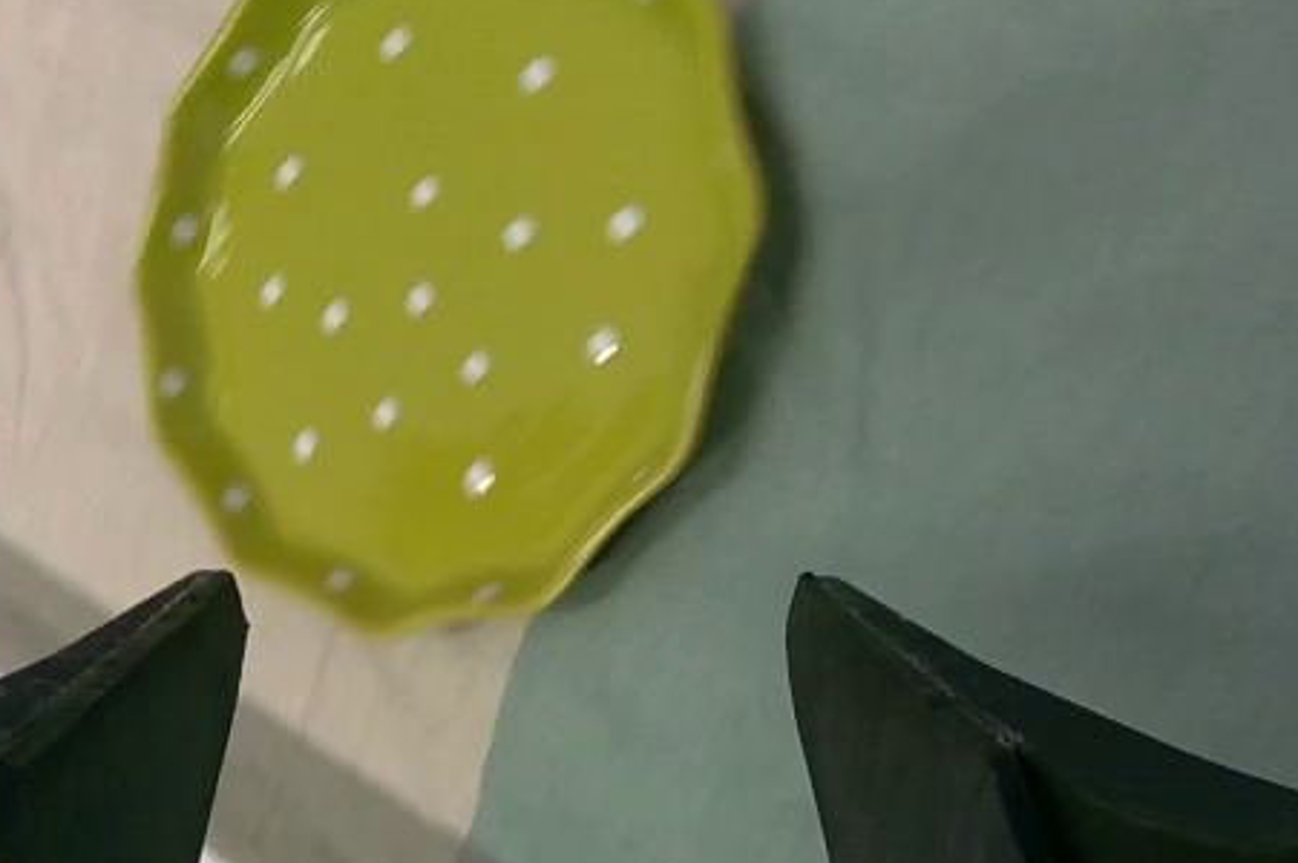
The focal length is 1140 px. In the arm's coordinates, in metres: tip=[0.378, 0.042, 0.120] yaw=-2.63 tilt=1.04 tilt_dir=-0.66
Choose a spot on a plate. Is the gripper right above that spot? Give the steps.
Plate: pixel (456, 199)
Going straight down, the gripper lands at: (807, 559)
Error right in the picture ≈ -0.089 m
Error up in the picture ≈ 0.091 m
Picture right, in the arm's axes = (cos(yaw), sin(yaw)) = (cos(-2.63), sin(-2.63)) = (-0.872, -0.490)
Picture up, in the arm's axes = (-sin(yaw), cos(yaw)) = (0.490, -0.872)
Move = error right × picture right + error up × picture up = -0.089 × (-0.872, -0.490) + 0.091 × (0.490, -0.872) = (0.122, -0.036) m
Target = tip + move = (0.378, 0.042) + (0.122, -0.036) = (0.500, 0.006) m
Length of the move = √(0.122² + (-0.036)²) = 0.127 m
Lined up (within 0.02 m)? 0.127 ≥ 0.02, so no
